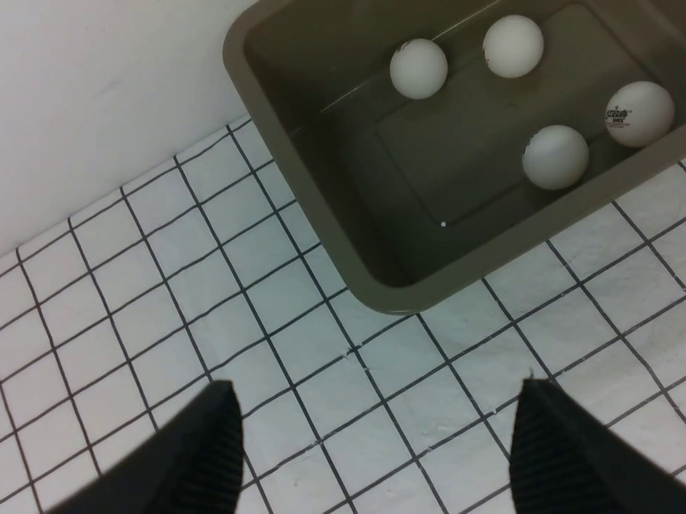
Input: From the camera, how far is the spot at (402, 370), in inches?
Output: 16 inches
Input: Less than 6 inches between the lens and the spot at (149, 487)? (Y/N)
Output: Y
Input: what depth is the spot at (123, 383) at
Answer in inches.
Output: 18 inches
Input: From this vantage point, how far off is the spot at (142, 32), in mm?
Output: 400 millimetres
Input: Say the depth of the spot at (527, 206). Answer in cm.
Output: 42 centimetres
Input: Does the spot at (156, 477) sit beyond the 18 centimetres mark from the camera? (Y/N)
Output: N
